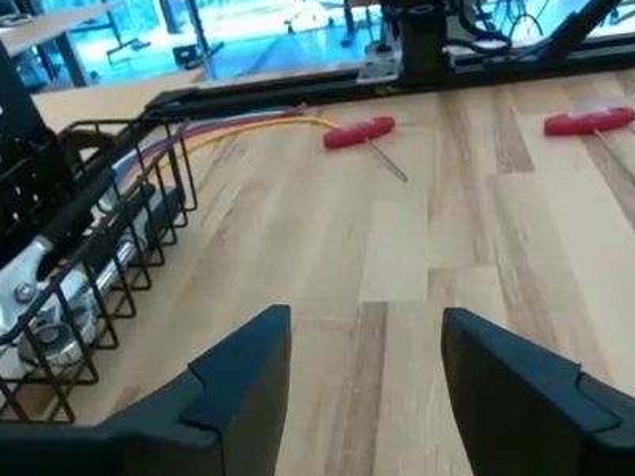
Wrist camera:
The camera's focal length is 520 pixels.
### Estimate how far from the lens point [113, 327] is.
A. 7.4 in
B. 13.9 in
B.

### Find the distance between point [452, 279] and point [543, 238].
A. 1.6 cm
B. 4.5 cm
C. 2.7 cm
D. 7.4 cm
D.

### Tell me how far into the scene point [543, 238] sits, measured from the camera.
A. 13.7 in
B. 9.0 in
A.

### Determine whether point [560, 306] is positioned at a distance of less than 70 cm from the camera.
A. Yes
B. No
A.

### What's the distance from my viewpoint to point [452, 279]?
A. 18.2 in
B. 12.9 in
B.

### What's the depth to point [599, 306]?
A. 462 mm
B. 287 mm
B.

